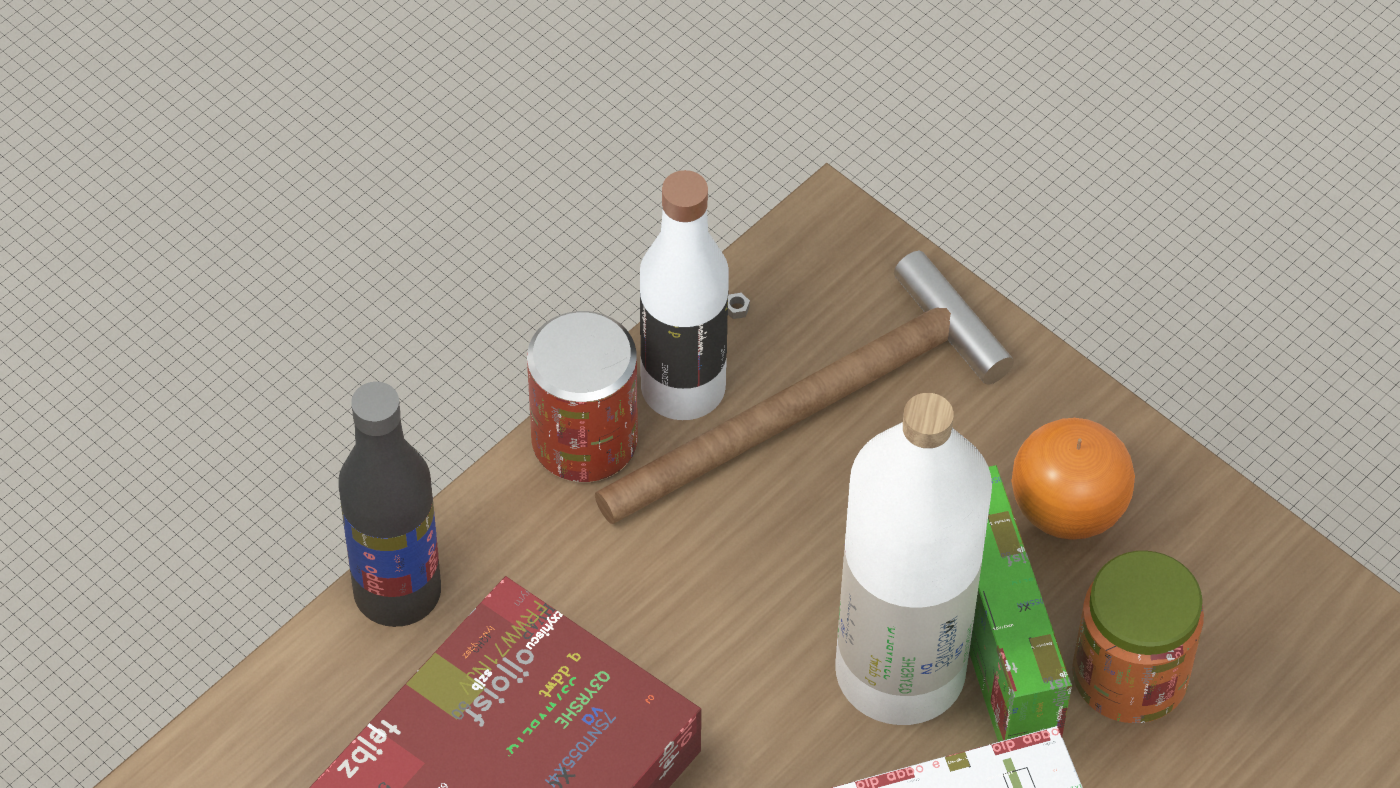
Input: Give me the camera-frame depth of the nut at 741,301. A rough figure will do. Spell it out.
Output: two hundred sixty-three centimetres
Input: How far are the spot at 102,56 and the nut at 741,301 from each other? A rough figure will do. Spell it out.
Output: one hundred thirty centimetres
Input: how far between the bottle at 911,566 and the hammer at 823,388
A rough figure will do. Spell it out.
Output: thirty-one centimetres
